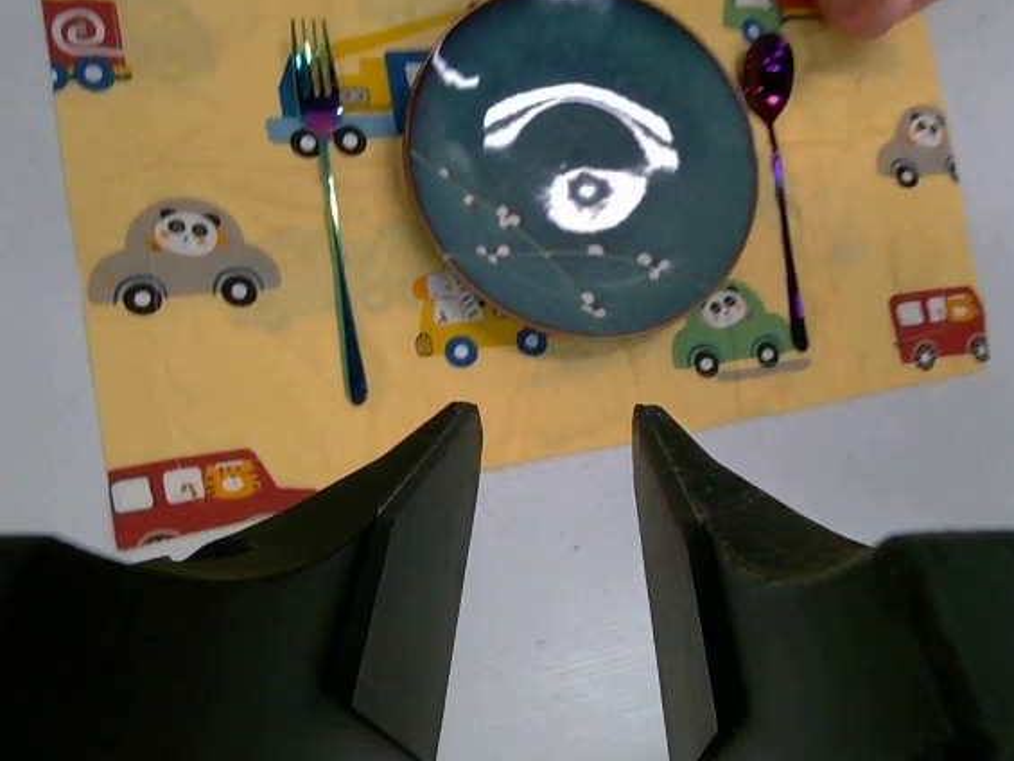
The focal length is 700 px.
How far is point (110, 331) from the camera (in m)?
0.355
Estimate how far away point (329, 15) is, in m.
0.398
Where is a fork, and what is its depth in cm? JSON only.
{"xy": [313, 60], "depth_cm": 39.2}
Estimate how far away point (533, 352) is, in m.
0.416
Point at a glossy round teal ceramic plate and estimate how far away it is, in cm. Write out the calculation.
Position in the image: (580, 146)
Endpoints: (408, 160), (754, 160)
Size in the image = 754 - 408 = 346 px
Real size ≈ 20.9 cm
Distance = focal length · real size / size in the image = 700 · 20.9 / 346 = 42.3 cm
